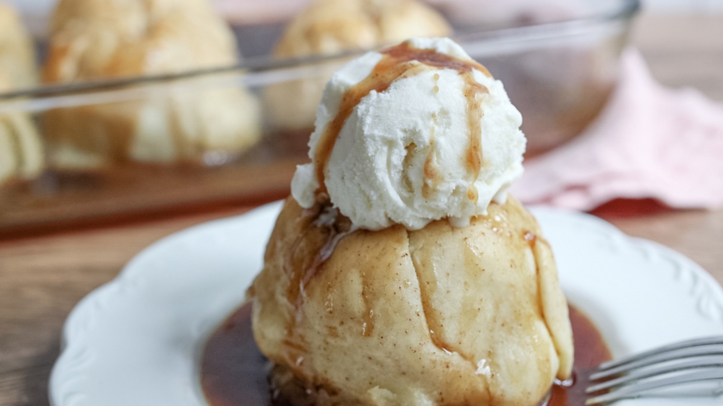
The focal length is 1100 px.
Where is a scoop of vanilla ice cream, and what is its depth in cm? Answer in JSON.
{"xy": [413, 146], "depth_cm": 30.3}
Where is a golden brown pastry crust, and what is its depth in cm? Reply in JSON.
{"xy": [415, 311], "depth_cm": 30.4}
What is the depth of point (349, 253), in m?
0.312
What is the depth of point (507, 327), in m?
0.312
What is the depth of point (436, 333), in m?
0.305
